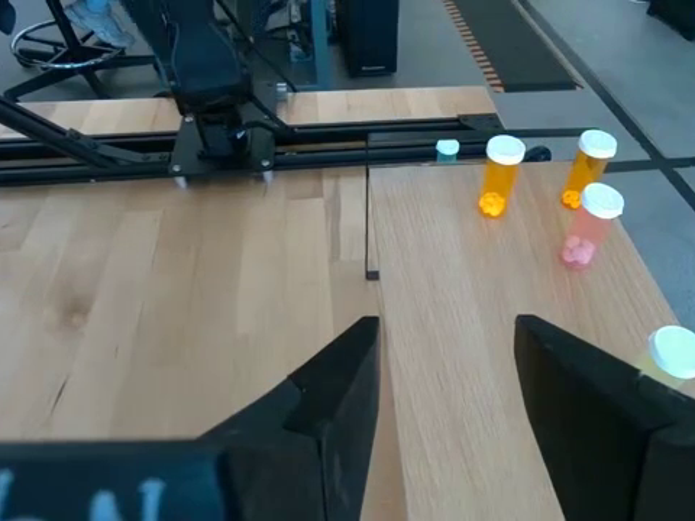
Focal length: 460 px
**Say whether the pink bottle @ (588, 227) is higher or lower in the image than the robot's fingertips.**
higher

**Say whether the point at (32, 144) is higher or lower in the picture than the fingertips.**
higher

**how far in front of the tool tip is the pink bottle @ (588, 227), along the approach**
7.8 inches

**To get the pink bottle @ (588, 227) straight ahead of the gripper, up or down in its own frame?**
down

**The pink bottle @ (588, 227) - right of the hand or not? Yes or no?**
yes

